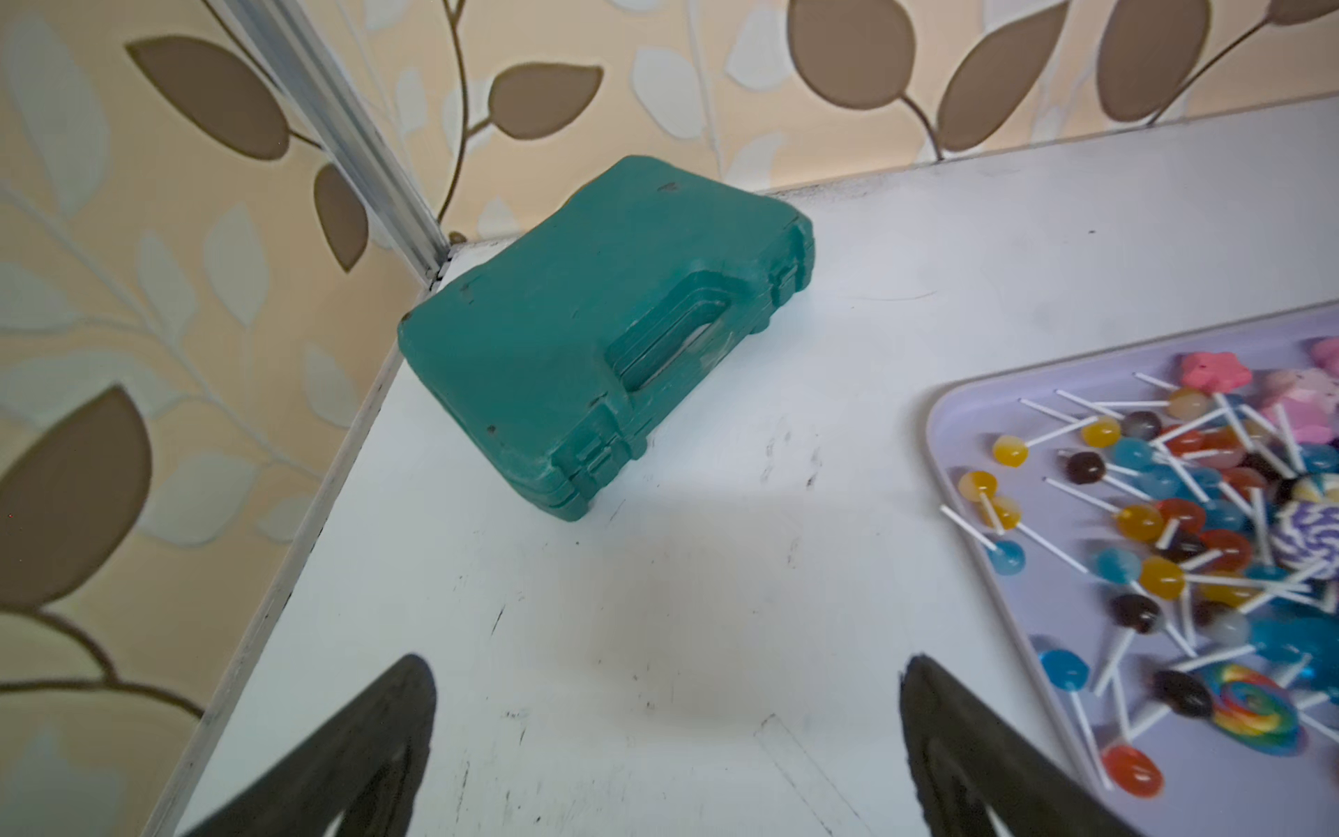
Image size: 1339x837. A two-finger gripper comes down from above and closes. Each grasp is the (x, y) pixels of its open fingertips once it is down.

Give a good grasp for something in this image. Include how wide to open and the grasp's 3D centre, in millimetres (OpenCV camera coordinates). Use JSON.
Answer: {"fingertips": [[997, 430], [1034, 477]], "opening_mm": 28, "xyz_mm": [177, 18, 238]}

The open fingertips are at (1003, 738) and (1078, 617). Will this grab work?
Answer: Yes

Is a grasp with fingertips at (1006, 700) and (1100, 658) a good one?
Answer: Yes

